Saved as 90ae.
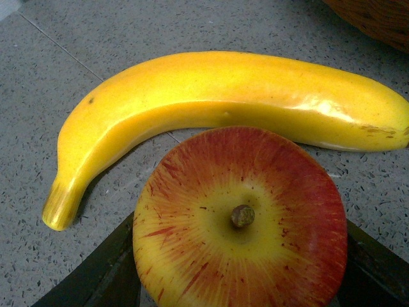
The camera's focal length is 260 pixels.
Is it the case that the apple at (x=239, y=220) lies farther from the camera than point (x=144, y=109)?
no
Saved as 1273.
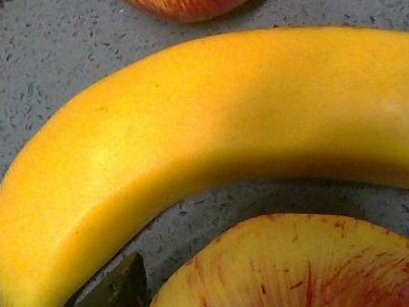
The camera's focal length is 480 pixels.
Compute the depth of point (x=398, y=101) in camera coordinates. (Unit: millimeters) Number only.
102
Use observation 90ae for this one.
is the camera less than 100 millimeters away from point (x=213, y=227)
yes
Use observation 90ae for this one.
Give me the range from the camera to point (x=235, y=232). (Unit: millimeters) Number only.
68
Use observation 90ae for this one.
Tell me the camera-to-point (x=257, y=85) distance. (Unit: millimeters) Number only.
120
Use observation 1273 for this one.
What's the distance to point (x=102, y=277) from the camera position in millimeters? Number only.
143
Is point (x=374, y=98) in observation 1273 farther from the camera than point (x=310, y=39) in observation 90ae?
no
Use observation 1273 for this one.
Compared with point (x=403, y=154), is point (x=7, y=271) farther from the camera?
yes
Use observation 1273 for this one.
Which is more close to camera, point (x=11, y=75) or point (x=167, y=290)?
point (x=167, y=290)
